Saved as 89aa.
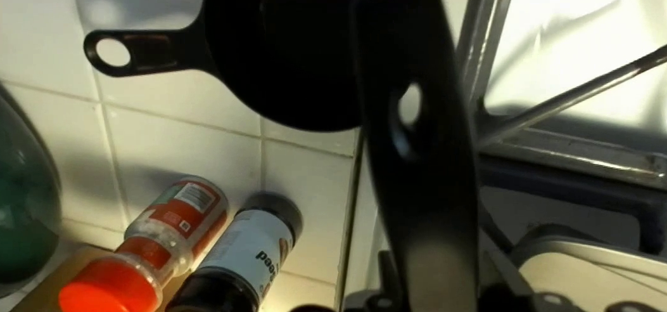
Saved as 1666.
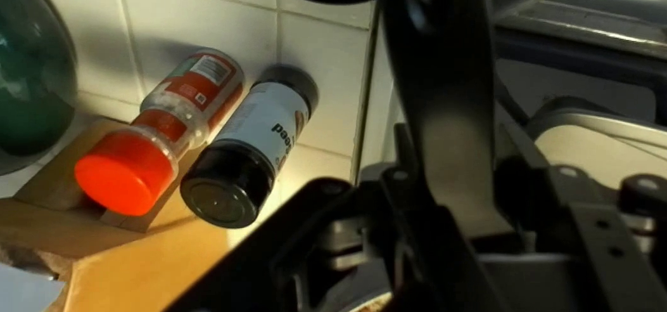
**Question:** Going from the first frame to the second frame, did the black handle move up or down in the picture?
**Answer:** up

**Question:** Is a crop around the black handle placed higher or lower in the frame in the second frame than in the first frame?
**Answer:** higher

